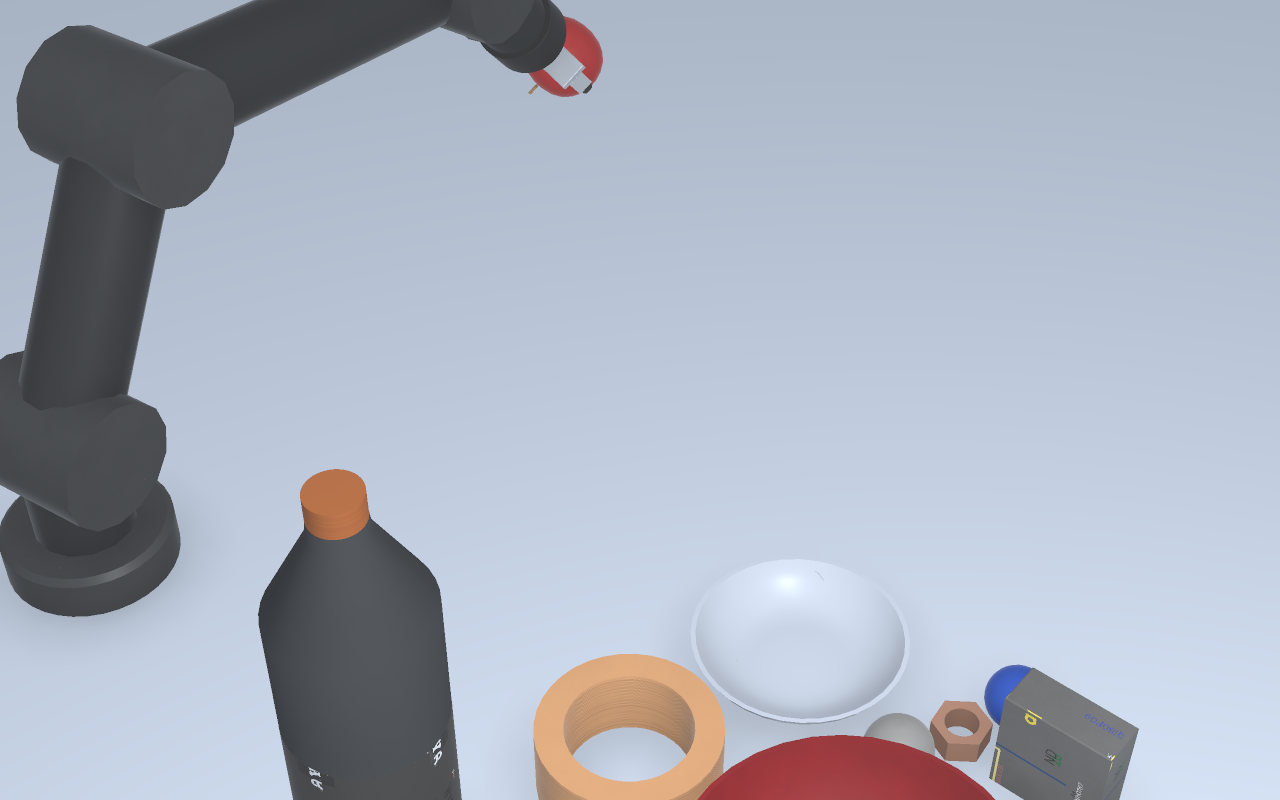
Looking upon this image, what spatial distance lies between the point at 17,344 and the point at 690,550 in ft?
1.762

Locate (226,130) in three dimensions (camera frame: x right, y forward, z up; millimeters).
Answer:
(-247, 1158, 161)

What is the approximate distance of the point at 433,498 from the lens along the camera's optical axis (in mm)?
1318

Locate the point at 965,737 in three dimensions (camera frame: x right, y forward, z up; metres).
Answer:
(0.193, 1.147, -0.200)

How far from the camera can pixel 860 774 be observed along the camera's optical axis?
1.096 meters

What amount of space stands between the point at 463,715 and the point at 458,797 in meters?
0.152

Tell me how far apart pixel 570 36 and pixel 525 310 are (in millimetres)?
232

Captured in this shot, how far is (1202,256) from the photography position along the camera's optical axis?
4.973 feet

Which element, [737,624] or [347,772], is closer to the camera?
[347,772]

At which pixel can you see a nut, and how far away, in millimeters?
[964, 719], 1169 millimeters

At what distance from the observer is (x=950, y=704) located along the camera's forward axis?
1.165m

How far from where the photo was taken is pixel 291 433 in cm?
136.5

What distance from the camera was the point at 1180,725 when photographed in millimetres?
1175

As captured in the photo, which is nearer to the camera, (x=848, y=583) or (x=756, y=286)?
(x=848, y=583)

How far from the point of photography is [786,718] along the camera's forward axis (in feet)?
3.753

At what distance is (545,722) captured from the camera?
43.92 inches

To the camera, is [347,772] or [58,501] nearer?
[347,772]

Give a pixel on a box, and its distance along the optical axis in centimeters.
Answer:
[1060,744], 108.4 centimeters

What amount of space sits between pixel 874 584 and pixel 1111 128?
0.603 meters
